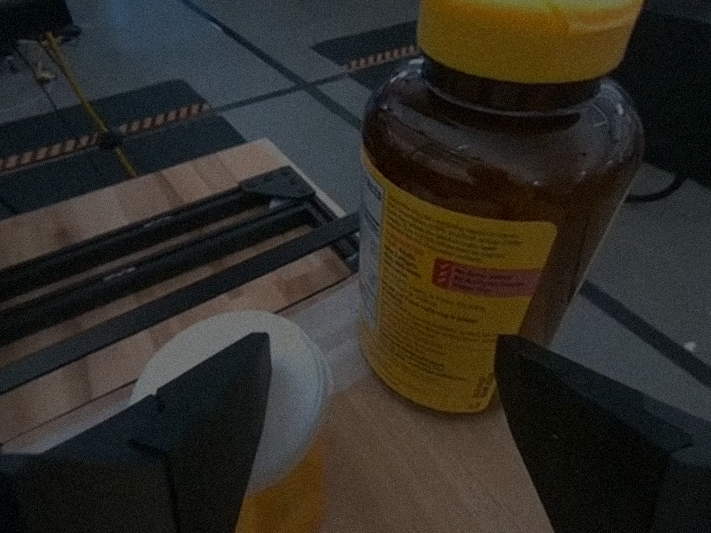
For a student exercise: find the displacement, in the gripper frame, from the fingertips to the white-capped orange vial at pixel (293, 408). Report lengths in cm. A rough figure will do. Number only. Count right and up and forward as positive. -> -2, -1, -1
